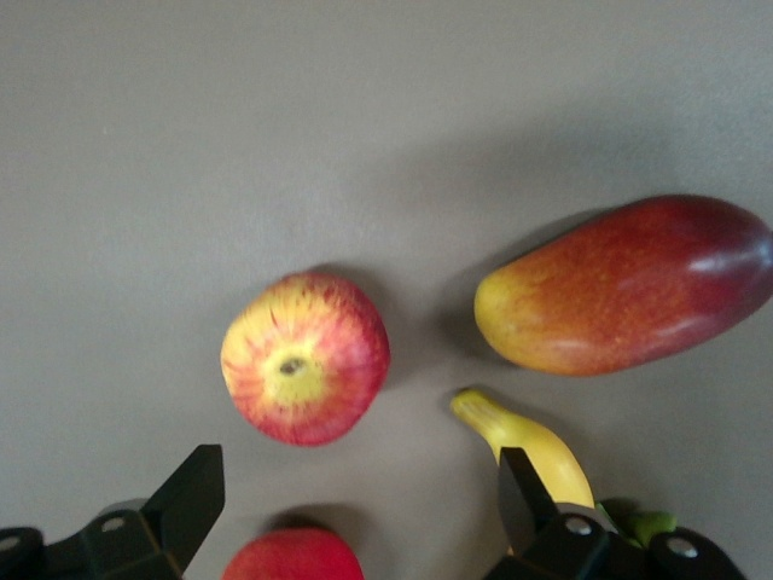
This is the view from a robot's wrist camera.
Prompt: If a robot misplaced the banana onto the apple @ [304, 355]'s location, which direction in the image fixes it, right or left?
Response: right

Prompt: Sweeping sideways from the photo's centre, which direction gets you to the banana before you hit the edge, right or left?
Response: right

